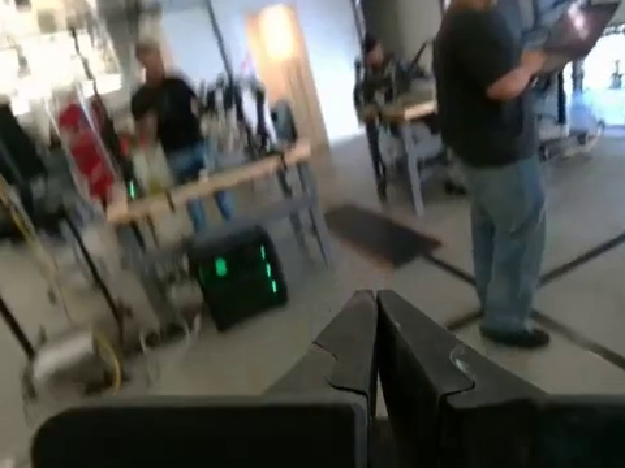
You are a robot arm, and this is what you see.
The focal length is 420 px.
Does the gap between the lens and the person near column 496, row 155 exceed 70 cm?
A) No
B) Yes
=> B)
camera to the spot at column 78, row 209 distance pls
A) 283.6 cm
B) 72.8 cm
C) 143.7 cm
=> A)
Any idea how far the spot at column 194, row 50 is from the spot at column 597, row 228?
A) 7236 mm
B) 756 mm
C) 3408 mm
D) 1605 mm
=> C)
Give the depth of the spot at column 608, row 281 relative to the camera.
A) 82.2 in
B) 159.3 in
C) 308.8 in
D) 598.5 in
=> A)
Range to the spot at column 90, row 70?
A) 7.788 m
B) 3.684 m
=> B)
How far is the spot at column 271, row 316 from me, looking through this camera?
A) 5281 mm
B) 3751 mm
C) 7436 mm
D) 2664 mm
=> D)
